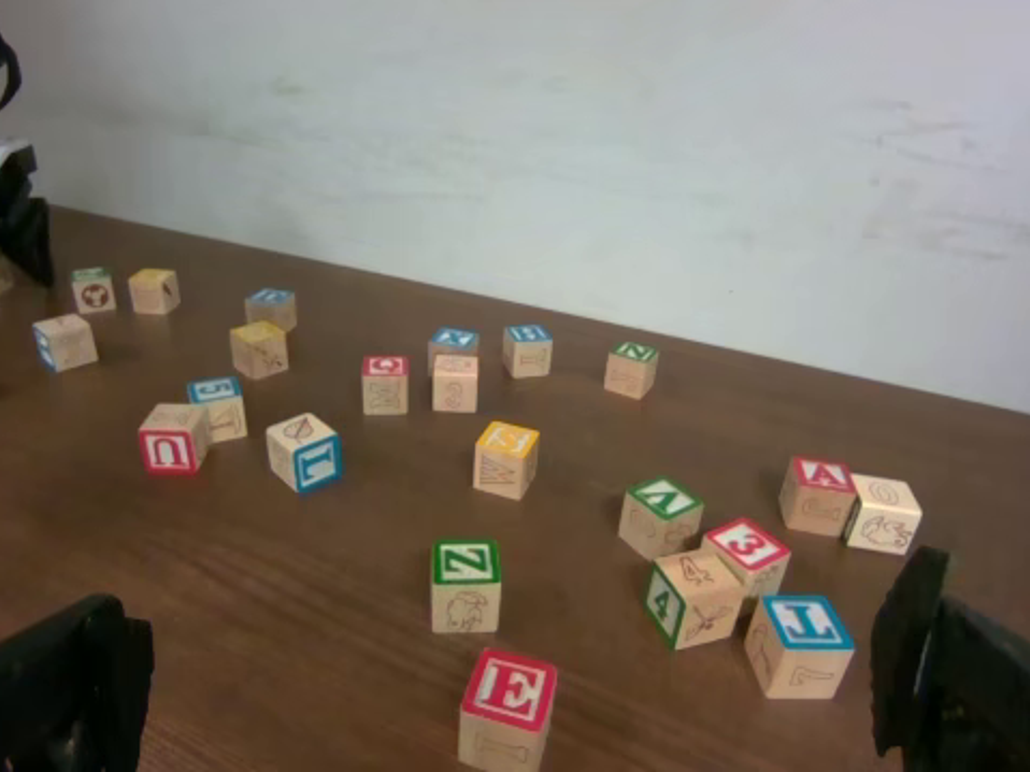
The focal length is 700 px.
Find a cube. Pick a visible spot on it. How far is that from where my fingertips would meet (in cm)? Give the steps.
Where the fingertips would meet: at (476, 638), depth: about 9.5 cm
Cube: at (800, 646), depth: about 28.3 cm
Forward = object depth - fingertip depth = 28.3 - 9.5 = 18.8 cm
Right of the fingertips: about 13.2 cm
Down from the fingertips: about 7.3 cm
Distance = sqrt(forward^2 + right^2 + down^2) = sqrt(18.8^2 + 13.2^2 + 7.3^2) = 24.1 cm
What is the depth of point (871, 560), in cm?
37.9
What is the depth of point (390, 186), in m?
0.688
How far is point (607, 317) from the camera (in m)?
0.649
